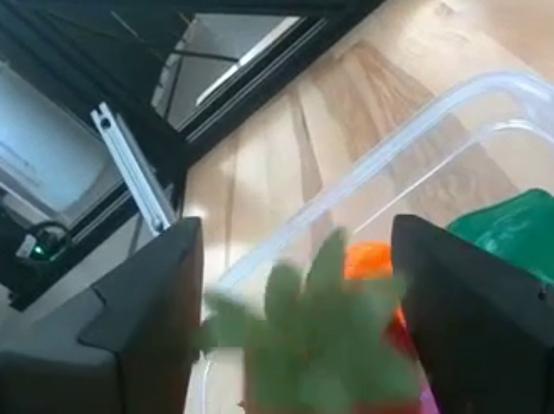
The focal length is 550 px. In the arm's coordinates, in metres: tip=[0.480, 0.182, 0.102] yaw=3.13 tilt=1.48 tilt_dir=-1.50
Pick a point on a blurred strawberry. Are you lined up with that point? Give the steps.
Blurred strawberry: at (304, 339)
Going straight down, the gripper lands: below the image
Offset right in the image ≈ -0.007 m
Offset up in the image ≈ -0.017 m, after correcting for the viewing angle (in raw pixels, the point is above the landing spot)
Image right, in the arm's axes = (cos(yaw), sin(yaw)) = (cos(3.13), sin(3.13)) = (-1.000, 0.012)
Image up, in the arm's axes = (-sin(yaw), cos(yaw)) = (-0.012, -1.000)
Move = offset right × image right + offset up × image up = -0.007 × (-1.000, 0.012) + (-0.017) × (-0.012, -1.000) = (0.007, 0.017) m
New position = tip + move = (0.480, 0.182) + (0.007, 0.017) = (0.487, 0.199) m
Distance to move = √(0.007² + 0.017²) = 0.018 m
Lined up (within 0.02 m)? 0.018 < 0.02, so yes
